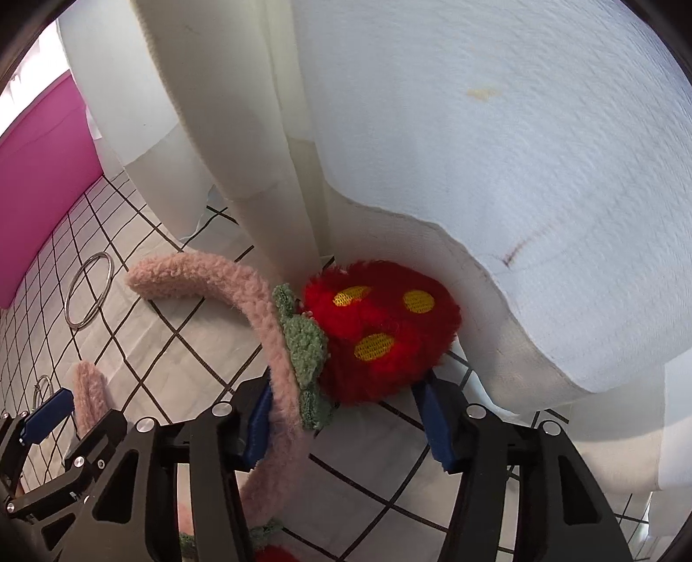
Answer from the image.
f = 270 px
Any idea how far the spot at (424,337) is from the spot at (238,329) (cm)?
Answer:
I'd say 8 cm.
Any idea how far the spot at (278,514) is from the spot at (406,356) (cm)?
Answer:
I'd say 8 cm.
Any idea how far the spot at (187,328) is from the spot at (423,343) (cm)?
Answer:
I'd say 11 cm.
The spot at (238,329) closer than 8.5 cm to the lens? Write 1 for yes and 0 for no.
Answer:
0
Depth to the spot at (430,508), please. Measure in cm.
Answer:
It's 8 cm away.
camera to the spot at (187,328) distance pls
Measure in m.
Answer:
Its depth is about 0.11 m.
